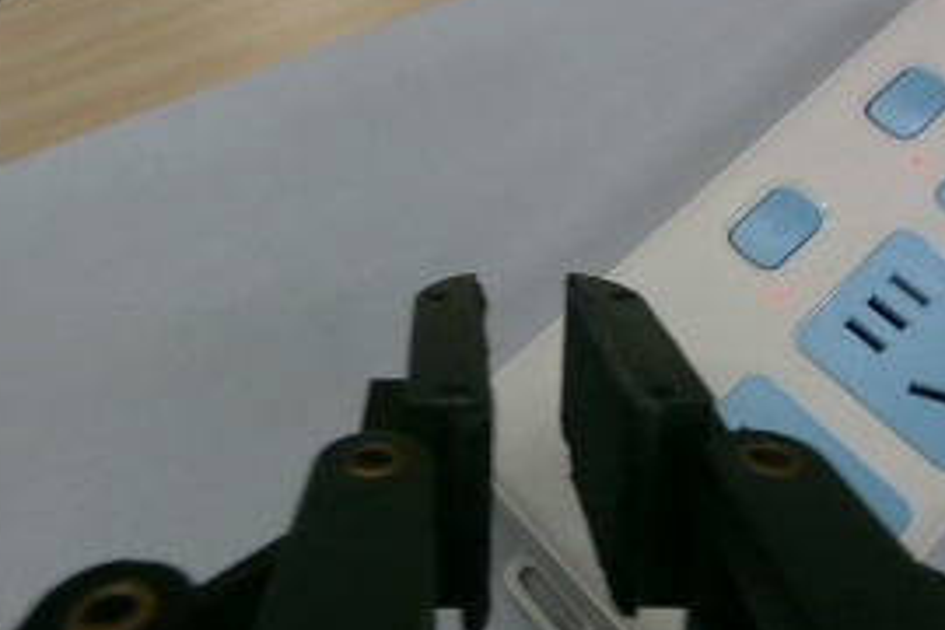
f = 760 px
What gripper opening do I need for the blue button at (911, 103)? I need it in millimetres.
11 millimetres.
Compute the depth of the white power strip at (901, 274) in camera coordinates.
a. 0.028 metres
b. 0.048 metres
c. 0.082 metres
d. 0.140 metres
d. 0.140 metres
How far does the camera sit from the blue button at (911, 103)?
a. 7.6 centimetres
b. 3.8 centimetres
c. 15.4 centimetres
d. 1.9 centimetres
c. 15.4 centimetres
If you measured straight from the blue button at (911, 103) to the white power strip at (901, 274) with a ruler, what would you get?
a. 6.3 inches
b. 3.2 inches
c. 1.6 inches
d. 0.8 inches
c. 1.6 inches
